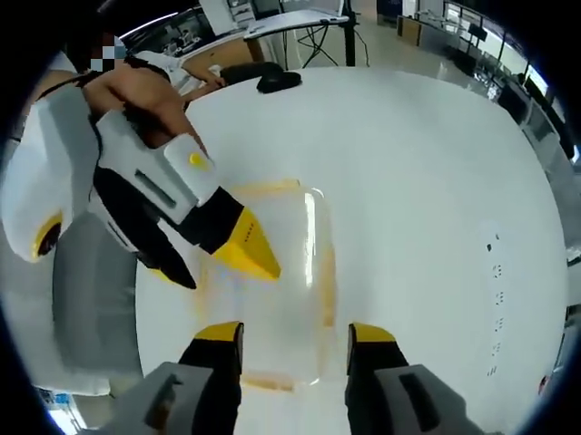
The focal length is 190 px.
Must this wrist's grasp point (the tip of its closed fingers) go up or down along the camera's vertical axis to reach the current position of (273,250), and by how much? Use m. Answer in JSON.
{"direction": "up", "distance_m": 0.033}

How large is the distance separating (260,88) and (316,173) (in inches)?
10.92

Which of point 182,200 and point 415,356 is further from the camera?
point 415,356

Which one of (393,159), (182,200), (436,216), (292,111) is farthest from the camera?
(292,111)

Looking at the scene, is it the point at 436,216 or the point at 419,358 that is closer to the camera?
the point at 419,358

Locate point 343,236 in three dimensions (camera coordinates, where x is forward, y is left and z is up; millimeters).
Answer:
(216, -60, -6)

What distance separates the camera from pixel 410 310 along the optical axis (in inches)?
6.90

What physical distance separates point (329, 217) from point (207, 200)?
6.77 inches

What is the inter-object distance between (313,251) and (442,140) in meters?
0.31

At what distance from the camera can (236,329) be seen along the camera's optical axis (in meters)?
0.09

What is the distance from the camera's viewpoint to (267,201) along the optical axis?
0.814ft

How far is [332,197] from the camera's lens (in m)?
0.23

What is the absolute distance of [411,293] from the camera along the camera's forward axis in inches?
7.13

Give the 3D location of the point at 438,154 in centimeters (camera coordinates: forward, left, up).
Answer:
(22.7, -24.1, 12.8)

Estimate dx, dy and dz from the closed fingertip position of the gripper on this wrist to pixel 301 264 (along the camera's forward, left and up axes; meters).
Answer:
(0.088, 0.000, 0.019)

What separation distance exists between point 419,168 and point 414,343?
24.0 centimetres

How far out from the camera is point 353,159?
0.25m

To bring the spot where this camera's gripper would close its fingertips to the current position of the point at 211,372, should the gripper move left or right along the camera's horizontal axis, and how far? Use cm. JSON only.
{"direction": "left", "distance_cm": 4.0}

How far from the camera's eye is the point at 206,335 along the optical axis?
78 millimetres

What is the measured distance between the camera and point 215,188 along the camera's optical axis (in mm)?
76

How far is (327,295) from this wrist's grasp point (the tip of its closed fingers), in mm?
78

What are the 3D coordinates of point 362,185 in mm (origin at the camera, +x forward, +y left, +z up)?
(232, -92, 61)

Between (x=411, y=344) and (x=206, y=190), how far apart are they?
246 mm

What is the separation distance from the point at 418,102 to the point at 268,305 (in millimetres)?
471

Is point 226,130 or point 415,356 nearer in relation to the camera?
point 415,356

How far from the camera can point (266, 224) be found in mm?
238

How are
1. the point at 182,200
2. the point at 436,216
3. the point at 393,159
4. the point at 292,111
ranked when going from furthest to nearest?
the point at 292,111 → the point at 393,159 → the point at 436,216 → the point at 182,200
